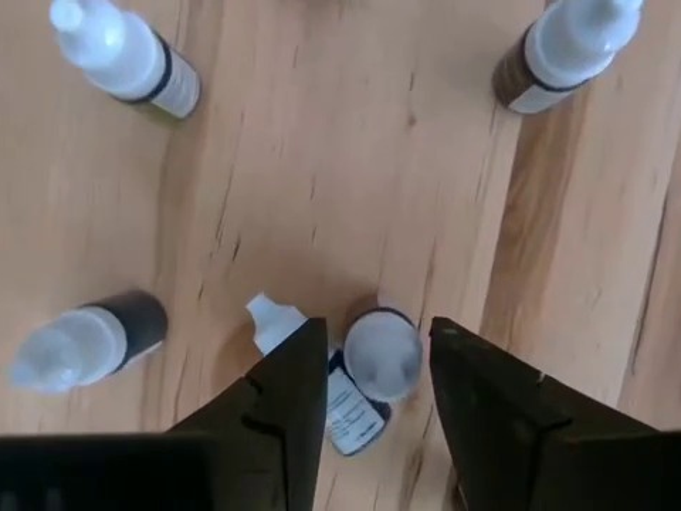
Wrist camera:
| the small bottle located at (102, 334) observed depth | 10.5 cm |
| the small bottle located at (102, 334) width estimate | 1.7 cm |
